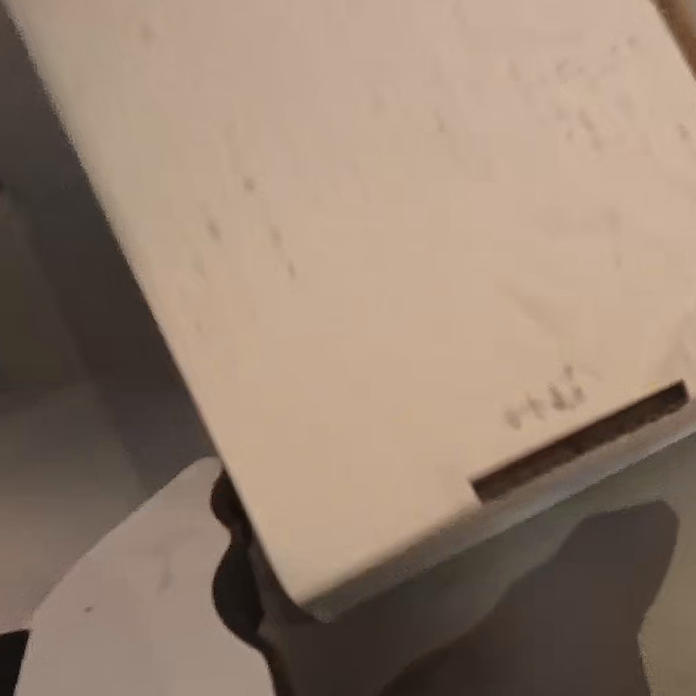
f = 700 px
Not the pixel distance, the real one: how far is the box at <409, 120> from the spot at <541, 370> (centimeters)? Approximately 4.7 cm.
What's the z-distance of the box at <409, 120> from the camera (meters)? Approximately 0.127 m.
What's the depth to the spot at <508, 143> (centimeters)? Approximately 12.5 cm.
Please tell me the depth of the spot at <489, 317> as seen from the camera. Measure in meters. Approximately 0.113 m.
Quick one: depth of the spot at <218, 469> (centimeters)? Approximately 12.1 cm.
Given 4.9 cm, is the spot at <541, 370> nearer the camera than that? No.
